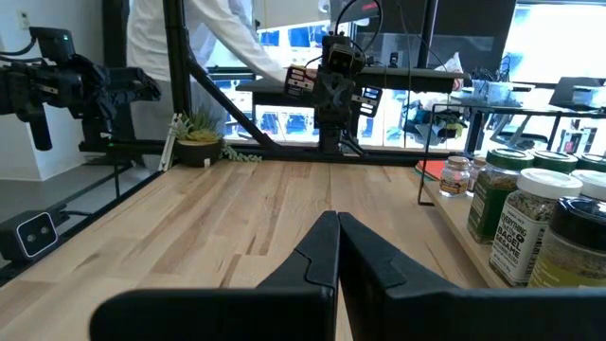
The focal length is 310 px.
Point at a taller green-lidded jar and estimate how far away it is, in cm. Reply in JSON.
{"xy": [507, 161], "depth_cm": 32.3}
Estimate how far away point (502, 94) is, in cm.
239.2
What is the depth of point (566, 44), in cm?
258.5
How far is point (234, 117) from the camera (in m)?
0.74
